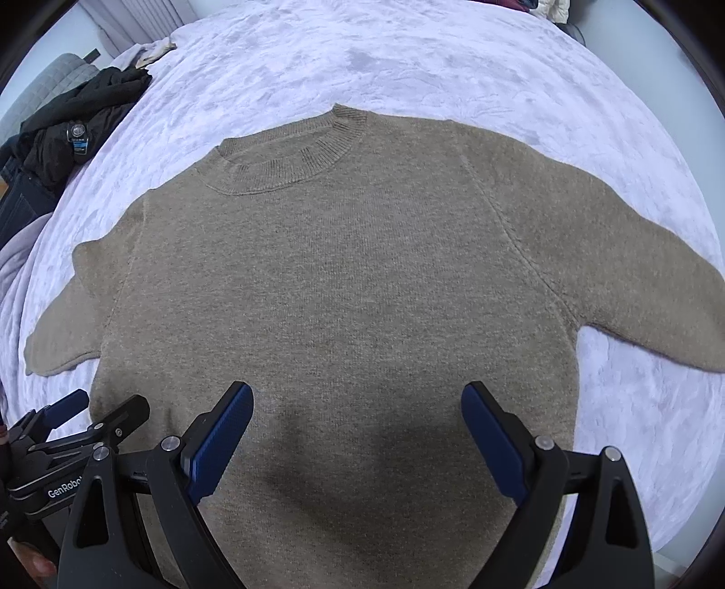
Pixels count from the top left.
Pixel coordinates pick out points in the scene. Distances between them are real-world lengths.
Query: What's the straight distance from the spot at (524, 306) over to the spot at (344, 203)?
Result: ~14.8 centimetres
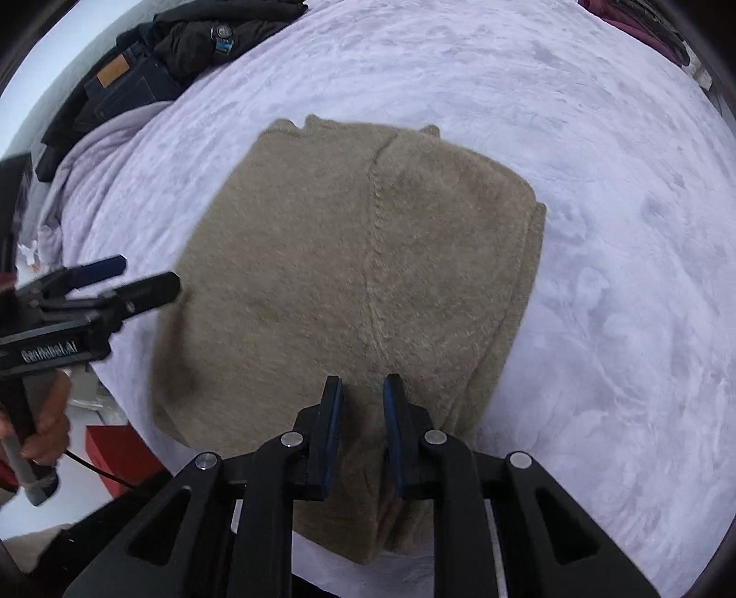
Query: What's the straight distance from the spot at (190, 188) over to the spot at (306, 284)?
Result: ~28.9 centimetres
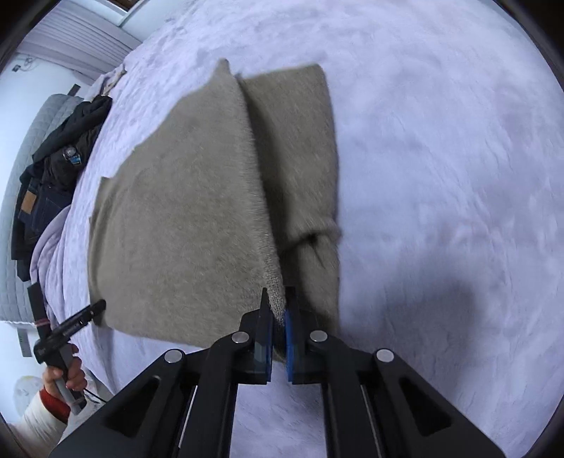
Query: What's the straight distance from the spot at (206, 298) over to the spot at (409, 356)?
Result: ~14.7 centimetres
